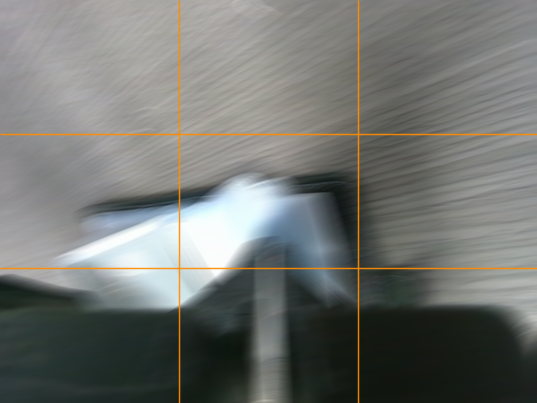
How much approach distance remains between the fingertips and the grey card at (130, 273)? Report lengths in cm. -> 0.8 centimetres
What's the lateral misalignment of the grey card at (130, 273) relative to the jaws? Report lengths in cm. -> Left 6.9 centimetres
